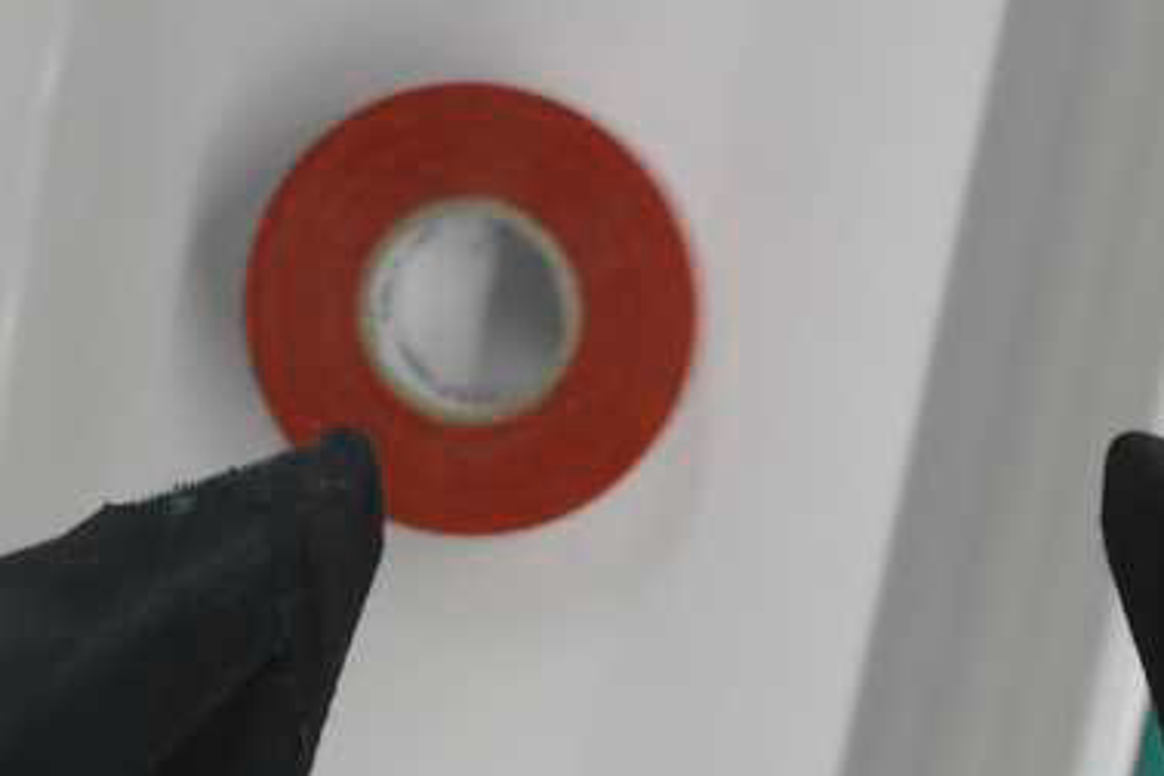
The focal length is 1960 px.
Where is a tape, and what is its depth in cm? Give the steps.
Pixel: (469, 278)
Endpoints: (296, 169), (651, 440)
Apparent span = sqrt((651 - 296)^2 + (440 - 169)^2) = 447 px
Actual span: about 7.1 cm
Depth = focal length * actual span / apparent span = 1960 * 7.1 / 447 = 31.1 cm
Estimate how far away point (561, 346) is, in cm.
31.5
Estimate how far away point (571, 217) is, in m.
0.313
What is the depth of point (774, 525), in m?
0.335
